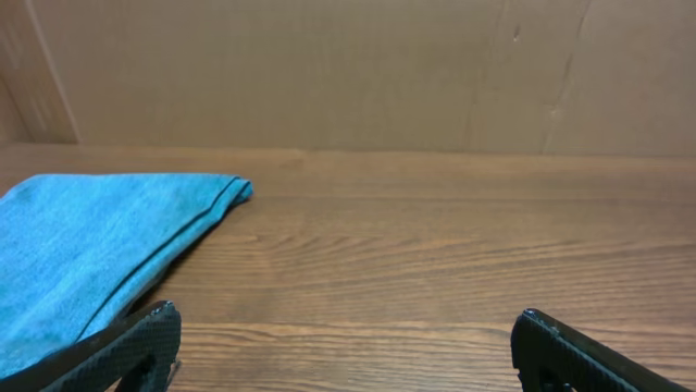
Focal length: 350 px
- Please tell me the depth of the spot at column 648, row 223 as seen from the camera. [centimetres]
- ~44.7 cm
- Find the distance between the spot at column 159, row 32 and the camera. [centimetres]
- ~52.6 cm
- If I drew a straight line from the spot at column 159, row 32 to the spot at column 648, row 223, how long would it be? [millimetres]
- ~730 mm
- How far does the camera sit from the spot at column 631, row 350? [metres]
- ~0.285 m
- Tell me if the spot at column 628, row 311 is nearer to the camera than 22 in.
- yes
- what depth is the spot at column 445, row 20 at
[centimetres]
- ~52.8 cm
